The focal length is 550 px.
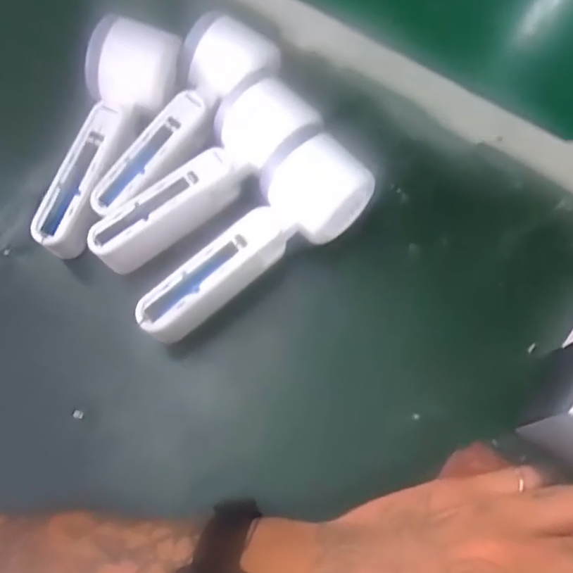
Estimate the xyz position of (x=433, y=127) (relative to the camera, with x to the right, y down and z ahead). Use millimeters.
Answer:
(105, -113, 390)

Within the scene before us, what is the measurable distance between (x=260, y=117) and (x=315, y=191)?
0.061 m

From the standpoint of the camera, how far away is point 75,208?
0.340m

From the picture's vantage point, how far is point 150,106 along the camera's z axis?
0.366 metres

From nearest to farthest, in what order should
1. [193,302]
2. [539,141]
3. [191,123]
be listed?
[193,302] → [191,123] → [539,141]

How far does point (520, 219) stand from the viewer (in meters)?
0.369

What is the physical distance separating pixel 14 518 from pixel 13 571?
0.096 feet

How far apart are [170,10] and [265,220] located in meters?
0.243

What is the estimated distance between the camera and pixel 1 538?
0.254m

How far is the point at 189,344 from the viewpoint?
0.353 m

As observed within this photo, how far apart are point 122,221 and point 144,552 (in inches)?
7.38

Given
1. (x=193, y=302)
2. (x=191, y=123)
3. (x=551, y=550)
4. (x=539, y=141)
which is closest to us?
(x=551, y=550)

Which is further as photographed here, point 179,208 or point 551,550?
point 179,208

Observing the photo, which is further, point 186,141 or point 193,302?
point 186,141

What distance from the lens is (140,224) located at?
335 mm

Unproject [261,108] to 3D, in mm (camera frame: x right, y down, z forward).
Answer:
(-16, -112, 347)

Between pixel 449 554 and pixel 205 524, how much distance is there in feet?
0.364

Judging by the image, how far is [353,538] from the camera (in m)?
0.245

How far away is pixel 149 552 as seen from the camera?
245mm

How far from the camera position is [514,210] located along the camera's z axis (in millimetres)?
369

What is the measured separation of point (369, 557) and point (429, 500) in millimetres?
39

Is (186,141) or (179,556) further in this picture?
(186,141)

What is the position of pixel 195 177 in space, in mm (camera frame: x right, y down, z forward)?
(-57, -68, 345)
